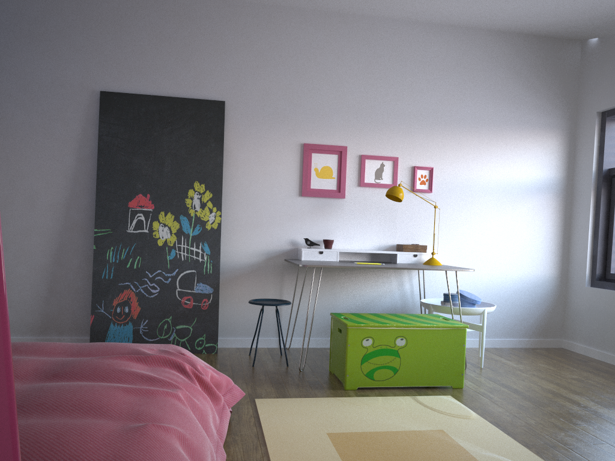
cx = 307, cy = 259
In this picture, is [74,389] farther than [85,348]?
No

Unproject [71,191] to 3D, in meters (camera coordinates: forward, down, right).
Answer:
(4.15, -0.53, -1.84)

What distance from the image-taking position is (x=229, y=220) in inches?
172

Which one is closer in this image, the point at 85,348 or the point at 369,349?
the point at 85,348

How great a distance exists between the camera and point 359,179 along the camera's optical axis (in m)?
4.55

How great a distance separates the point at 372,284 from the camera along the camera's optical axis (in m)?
4.62

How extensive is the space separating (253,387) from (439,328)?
1.24m

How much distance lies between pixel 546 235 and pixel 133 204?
11.9 ft

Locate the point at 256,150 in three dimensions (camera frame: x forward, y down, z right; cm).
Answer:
(438, -90, -42)

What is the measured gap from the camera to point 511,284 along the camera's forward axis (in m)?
4.85

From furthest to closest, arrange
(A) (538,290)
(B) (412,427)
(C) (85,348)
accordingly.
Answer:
1. (A) (538,290)
2. (B) (412,427)
3. (C) (85,348)

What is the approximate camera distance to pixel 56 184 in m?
4.12

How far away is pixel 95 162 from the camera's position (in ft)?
13.7

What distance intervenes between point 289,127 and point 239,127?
0.42m

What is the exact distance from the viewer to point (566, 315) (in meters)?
4.94

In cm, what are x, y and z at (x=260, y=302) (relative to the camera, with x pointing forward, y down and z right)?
(396, 32, -35)

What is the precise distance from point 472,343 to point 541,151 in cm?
185

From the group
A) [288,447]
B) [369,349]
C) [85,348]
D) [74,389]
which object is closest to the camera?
[74,389]

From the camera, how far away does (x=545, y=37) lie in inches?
188

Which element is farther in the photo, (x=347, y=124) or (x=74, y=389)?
(x=347, y=124)

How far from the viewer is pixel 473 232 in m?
4.76

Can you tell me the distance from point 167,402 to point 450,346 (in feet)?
7.30

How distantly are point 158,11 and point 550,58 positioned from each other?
3.43 m
